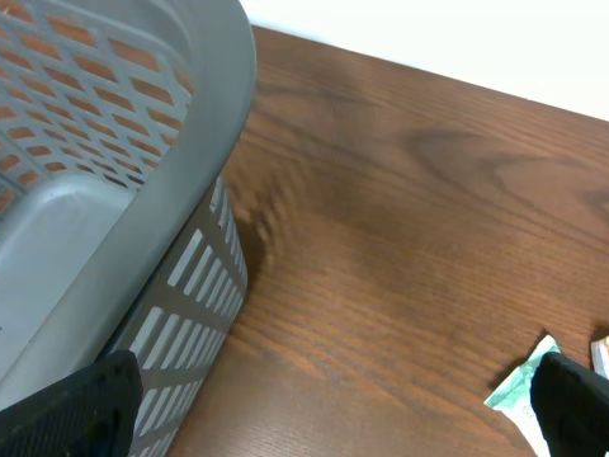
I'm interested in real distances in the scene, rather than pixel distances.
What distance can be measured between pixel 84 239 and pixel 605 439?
0.409 meters

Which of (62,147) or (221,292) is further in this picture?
(62,147)

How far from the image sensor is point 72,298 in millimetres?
122

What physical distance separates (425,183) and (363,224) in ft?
0.258

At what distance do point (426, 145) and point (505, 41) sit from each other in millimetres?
123

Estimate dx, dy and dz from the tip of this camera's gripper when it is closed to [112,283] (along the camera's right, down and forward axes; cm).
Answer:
(-6.1, -1.8, 2.8)

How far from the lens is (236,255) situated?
0.293 metres

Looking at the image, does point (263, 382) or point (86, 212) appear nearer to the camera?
point (263, 382)

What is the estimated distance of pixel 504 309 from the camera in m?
0.366

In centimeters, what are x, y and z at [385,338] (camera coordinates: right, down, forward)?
(7.3, 9.8, 36.5)

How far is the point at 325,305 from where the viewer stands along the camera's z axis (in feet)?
1.242

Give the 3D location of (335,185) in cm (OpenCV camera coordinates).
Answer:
(3.2, -4.3, 42.0)

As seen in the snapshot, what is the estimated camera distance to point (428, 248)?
391 mm

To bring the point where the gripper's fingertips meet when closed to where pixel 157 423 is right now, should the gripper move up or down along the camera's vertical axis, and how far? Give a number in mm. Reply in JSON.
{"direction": "down", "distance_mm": 88}

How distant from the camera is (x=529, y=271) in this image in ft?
1.233

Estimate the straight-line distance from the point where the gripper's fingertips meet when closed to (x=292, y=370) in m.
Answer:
0.281

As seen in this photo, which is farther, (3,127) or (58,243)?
(58,243)

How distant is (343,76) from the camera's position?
0.466 m

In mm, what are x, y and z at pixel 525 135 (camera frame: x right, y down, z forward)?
(239, -101, 426)

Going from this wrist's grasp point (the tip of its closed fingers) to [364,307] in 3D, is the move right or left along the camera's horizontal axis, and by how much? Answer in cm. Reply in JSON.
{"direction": "right", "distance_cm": 5.0}

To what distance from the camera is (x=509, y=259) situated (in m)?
0.381

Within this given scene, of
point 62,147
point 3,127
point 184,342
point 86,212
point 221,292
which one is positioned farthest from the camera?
point 86,212

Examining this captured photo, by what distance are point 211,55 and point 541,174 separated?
38.4 cm

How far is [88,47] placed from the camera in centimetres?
22.6

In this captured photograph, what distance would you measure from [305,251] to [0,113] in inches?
10.50

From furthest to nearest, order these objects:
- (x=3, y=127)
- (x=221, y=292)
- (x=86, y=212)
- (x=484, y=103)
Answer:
(x=484, y=103), (x=86, y=212), (x=3, y=127), (x=221, y=292)

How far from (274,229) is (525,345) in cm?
25.5
